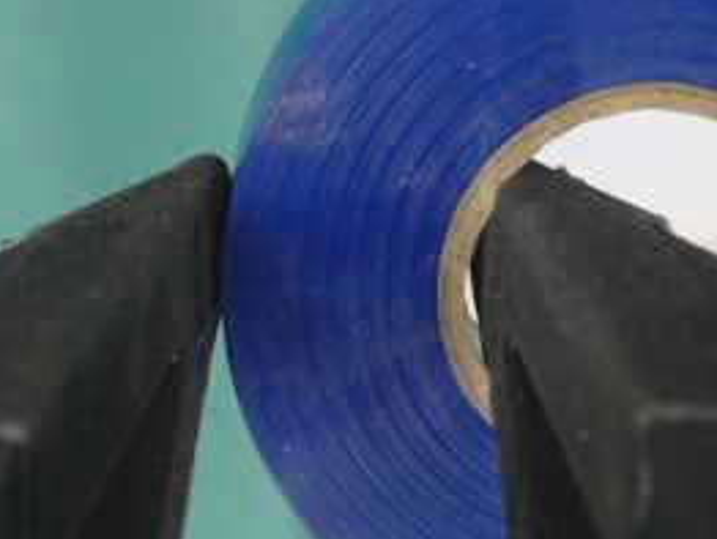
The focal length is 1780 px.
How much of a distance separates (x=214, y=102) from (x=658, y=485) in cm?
31.4

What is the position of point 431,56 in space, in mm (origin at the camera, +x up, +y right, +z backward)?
(17, 6, -140)

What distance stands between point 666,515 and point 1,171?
1.040 ft

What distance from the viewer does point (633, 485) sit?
0.093 m

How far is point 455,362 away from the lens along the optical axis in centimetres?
14.8

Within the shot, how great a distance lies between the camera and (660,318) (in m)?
0.107

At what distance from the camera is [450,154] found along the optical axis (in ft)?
0.469

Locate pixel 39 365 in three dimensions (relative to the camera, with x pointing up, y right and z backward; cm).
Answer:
(-0.6, -1.8, -10.3)

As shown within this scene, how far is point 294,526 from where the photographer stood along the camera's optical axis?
42.0 centimetres

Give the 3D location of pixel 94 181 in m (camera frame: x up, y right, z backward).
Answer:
(0.019, -0.058, -0.393)

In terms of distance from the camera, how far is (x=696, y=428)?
9.1cm

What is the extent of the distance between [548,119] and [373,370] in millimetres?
25

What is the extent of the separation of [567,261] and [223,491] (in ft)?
0.996

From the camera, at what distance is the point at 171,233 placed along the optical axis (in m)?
0.133

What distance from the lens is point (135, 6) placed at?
1.267ft

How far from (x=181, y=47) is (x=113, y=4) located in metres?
0.018

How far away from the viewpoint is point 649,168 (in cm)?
41.5

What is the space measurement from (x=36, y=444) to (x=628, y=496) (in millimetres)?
31
